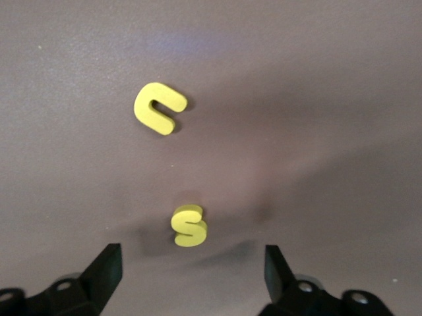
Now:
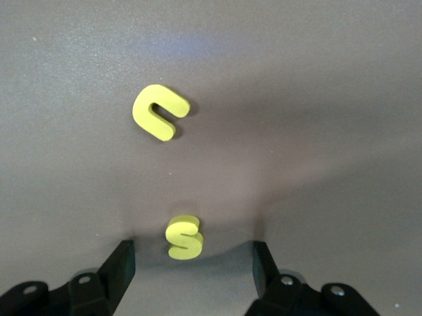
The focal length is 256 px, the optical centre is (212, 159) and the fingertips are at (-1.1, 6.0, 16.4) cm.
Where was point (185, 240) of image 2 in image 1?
[190, 228]
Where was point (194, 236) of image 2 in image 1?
[198, 224]
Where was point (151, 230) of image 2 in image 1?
[157, 220]
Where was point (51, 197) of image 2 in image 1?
[62, 194]
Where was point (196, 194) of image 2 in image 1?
[198, 184]
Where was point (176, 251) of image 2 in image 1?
[182, 239]
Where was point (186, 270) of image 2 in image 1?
[192, 257]
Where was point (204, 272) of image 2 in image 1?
[210, 258]
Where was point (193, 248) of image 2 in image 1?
[198, 235]
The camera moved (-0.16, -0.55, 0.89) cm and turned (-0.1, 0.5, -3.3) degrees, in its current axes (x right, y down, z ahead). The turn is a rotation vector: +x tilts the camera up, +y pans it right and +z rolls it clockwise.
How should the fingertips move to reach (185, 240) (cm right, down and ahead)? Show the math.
Same point in image 1: (190, 228)
Lens distortion: small
With the camera's turn undone = (190, 228) rotated by (0.1, -0.5, 3.3) degrees = (184, 226)
Shift in y = 226 - 240 = -14 px
Pixels from centre = 226 - 159 = 67 px
Depth = (focal length * move down - pixels from centre * move ahead) / shift = (256 * (-0.55) - 67 * 0.89) / (-14) = (-140.8 - 59.63) / (-14) = -200.43 / (-14) = 14.3 cm
Right of the camera = (x - centre x) * depth / focal length = (185 - 212) * 14.3 / 256 = -1.5 cm
Down from the camera = (y - centre y) * depth / focal length = (240 - 159) * 14.3 / 256 = 4.5 cm
From the fingertips = (right, down, depth) - fingertips = (-1.5, 4.5, 14.3) - (-1.1, 6.0, 16.4) = (-0.4, -1.5, -2.1) cm
Between the fingers? maybe
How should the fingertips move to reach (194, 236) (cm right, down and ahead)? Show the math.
Same point in image 1: (198, 224)
Lens distortion: small
With the camera's turn undone = (198, 224) rotated by (0.1, -0.5, 3.3) degrees = (192, 223)
Shift in y = 223 - 236 = -13 px
Pixels from centre = 223 - 159 = 64 px
Depth = (focal length * move down - pixels from centre * move ahead) / shift = (256 * (-0.55) - 64 * 0.89) / (-13) = (-140.8 - 56.96) / (-13) = -197.76 / (-13) = 15.2 cm
Right of the camera = (x - centre x) * depth / focal length = (194 - 212) * 15.2 / 256 = -1.1 cm
Down from the camera = (y - centre y) * depth / focal length = (236 - 159) * 15.2 / 256 = 4.6 cm
From the fingertips = (right, down, depth) - fingertips = (-1.1, 4.6, 15.2) - (-1.1, 6.0, 16.4) = (0.0, -1.4, -1.2) cm
Between the fingers? maybe
